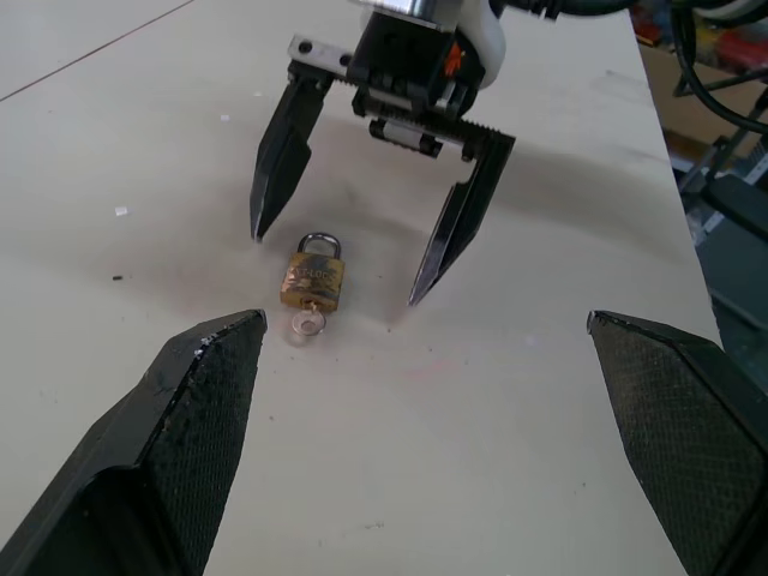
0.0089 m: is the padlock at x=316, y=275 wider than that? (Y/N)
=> Y
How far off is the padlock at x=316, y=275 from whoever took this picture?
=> The padlock at x=316, y=275 sits about 0.19 m away.
